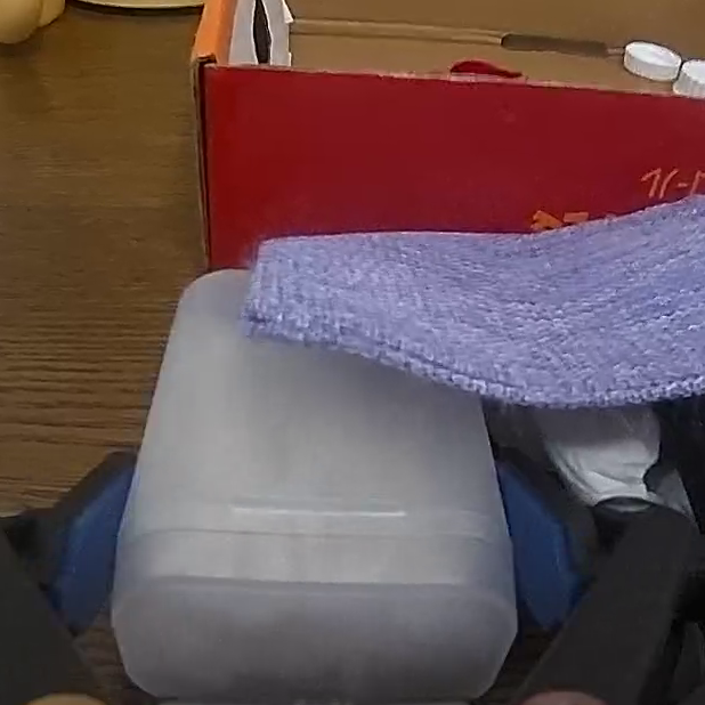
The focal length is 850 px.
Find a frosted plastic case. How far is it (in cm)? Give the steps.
Pixel: (314, 502)
Endpoints: (132, 484), (499, 491)
Apparent size = sqrt((499 - 132)^2 + (491 - 484)^2) = 367 px
Physical size ≈ 5.4 cm
Depth = focal length * physical size / apparent size = 850 * 5.4 / 367 = 12.5 cm
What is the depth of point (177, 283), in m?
0.248
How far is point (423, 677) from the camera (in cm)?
10.9
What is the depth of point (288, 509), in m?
0.115
